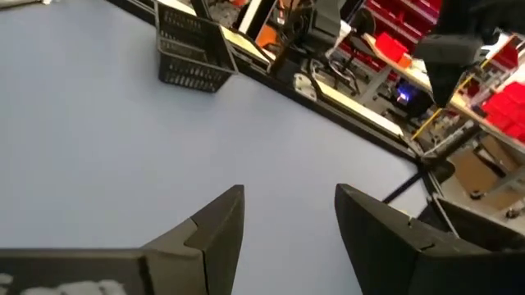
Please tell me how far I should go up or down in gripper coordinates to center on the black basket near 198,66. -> You'd move 1.4 in up.
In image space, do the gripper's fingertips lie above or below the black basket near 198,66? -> The gripper's fingertips appear below the black basket near 198,66 in the photo.
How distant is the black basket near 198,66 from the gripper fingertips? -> The gap is 12.0 in.
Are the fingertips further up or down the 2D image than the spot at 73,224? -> In the 2D image, the fingertips appear further up.
